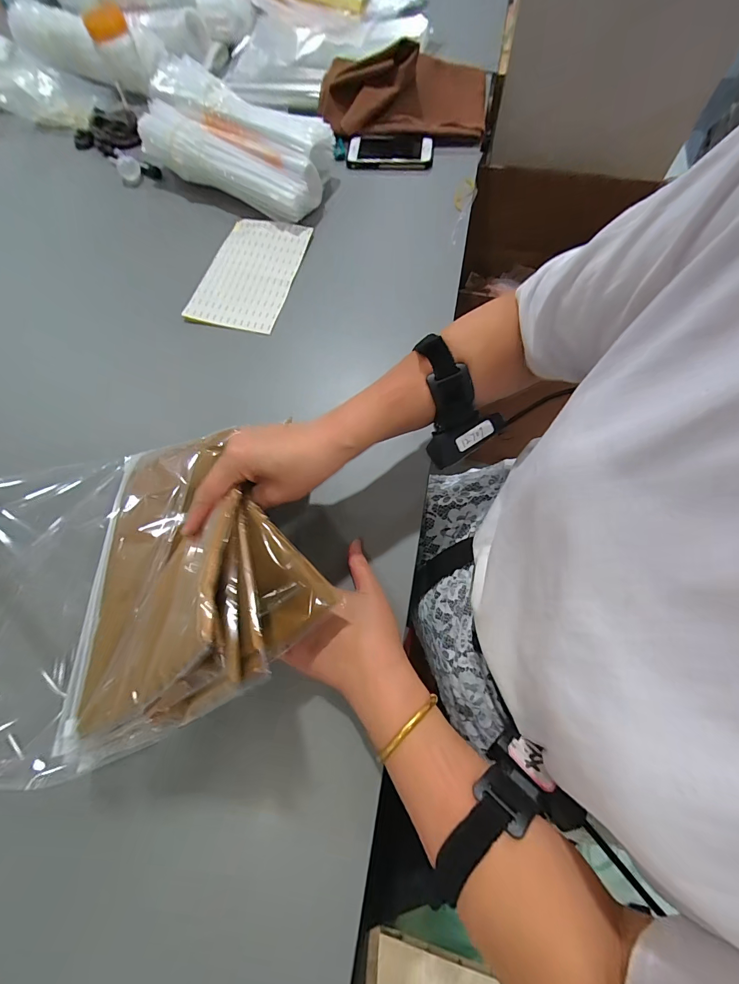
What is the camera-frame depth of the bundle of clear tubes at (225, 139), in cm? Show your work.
Opposite edges: (149, 93), (328, 178)
Actual span parallel to the image plane ≈ 29.7 cm
Apparent span = √((328 - 149)² + (178 - 93)²) = 198 px
Focal length ≈ 380 px
Distance = focal length × actual span / apparent span = 380 × 29.7 / 198 = 57.0 cm
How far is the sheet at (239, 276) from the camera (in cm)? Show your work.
Opposite edges: (270, 221), (222, 328)
Actual span parallel to the image plane ≈ 16.6 cm
Apparent span = √((270 - 222)² + (328 - 221)²) = 117 px
Distance = focal length × actual span / apparent span = 380 × 16.6 / 117 = 53.9 cm
